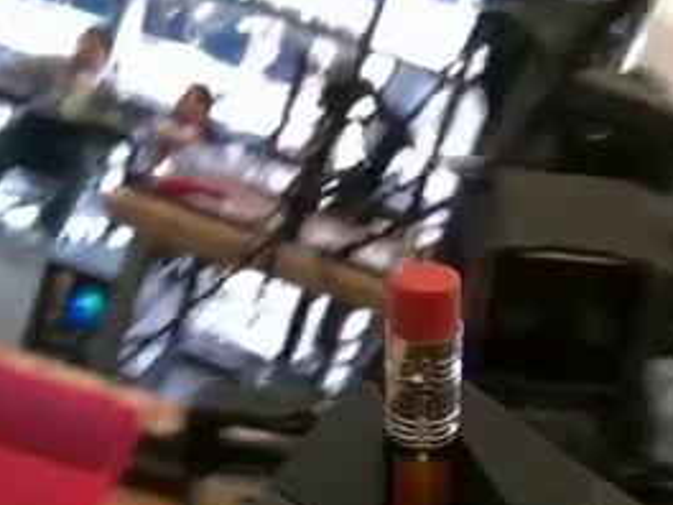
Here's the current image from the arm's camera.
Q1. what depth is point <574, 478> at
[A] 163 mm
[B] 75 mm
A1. B

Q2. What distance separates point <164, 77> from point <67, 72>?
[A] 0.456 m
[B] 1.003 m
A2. A

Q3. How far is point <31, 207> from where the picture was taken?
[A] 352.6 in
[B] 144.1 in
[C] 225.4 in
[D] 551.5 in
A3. B

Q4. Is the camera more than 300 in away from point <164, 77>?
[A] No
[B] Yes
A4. A

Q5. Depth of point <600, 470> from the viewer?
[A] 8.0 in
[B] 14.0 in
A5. A

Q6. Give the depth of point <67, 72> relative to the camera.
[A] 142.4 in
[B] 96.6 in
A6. A

